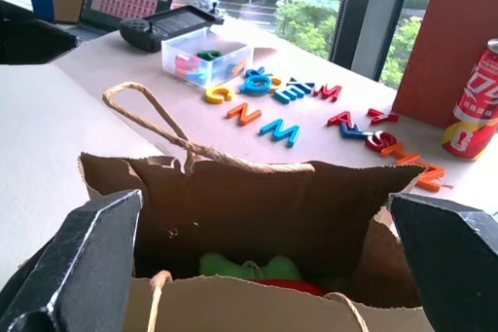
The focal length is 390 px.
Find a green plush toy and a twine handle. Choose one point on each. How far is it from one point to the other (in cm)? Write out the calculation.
Green plush toy: pixel (281, 267), depth ≈ 28.7 cm
Twine handle: pixel (264, 166), depth ≈ 23.3 cm
Difference across the image ≈ 7.8 cm
Depth difference = 28.7 - 23.3 = 5.4 cm
Straight-line distance = sqrt(difference across the image^2 + depth difference^2) = sqrt(7.8^2 + 5.4^2) = 9.5 cm
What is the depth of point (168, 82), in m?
0.603
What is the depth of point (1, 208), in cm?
36.8
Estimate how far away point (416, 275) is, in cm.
9.1
